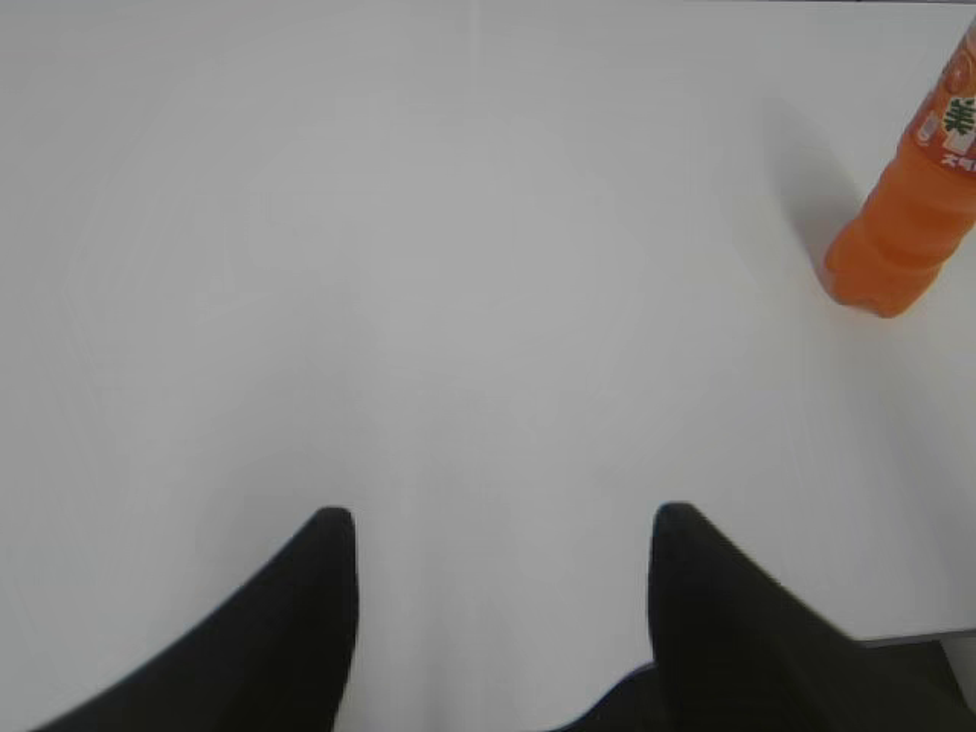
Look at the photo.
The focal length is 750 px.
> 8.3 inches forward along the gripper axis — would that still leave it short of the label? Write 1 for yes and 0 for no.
1
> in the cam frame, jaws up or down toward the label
up
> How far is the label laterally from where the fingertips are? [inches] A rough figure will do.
right by 8
